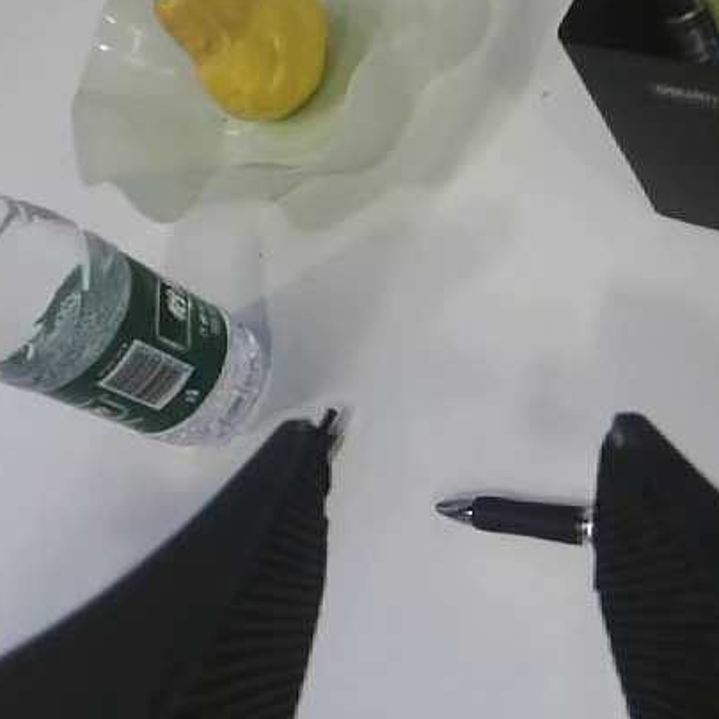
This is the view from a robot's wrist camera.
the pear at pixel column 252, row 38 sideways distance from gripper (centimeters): left: 8.7
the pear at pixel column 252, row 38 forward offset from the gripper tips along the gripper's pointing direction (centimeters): 31.4
